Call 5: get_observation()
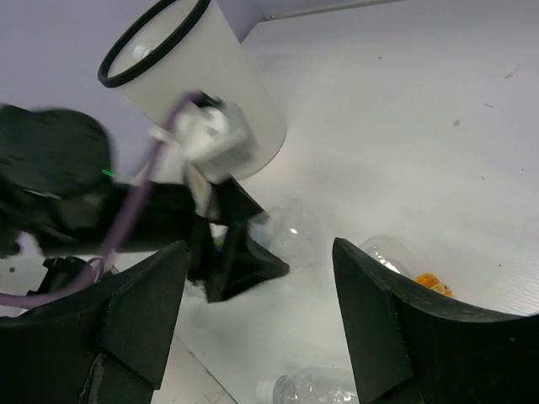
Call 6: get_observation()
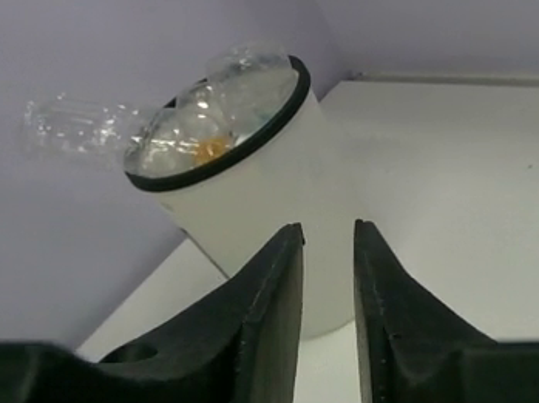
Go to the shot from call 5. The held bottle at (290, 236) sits 30.2 centimetres from the gripper's fingertips.
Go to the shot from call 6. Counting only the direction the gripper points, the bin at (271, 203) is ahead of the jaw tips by 23.2 centimetres.
